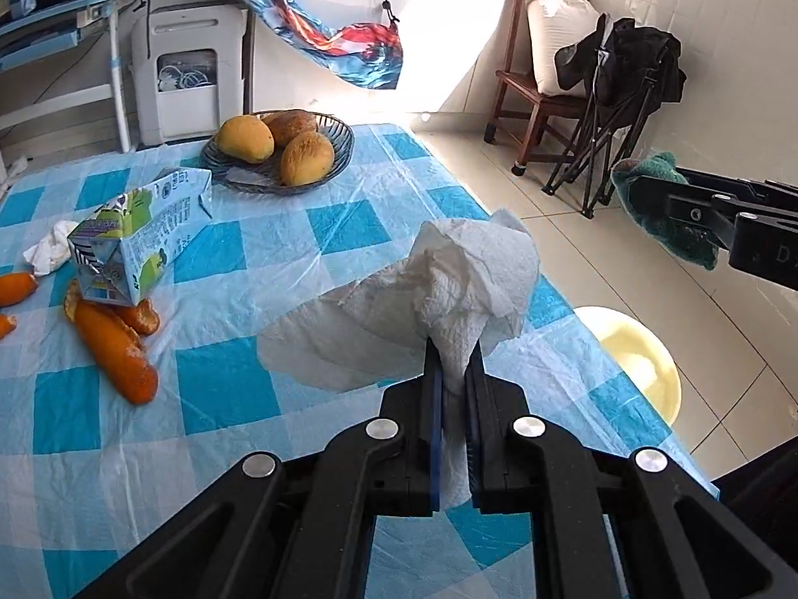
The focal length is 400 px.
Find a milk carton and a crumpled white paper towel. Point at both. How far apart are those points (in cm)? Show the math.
Milk carton: pixel (137, 237), depth ≈ 18.1 cm
Crumpled white paper towel: pixel (447, 294), depth ≈ 10.8 cm
Gap in the image plane ≈ 18.1 cm
Depth gap = 18.1 − 10.8 = 7.3 cm
Straight-line distance = √(gap in the image plane² + depth gap²) = √(18.1² + 7.3²) = 19.5 cm
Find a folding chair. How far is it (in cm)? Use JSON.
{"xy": [615, 113], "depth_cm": 104.2}
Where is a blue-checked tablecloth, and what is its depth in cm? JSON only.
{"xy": [292, 244], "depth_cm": 27.6}
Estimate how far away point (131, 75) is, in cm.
83.7
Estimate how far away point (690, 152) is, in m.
1.08
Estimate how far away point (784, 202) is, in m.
0.15
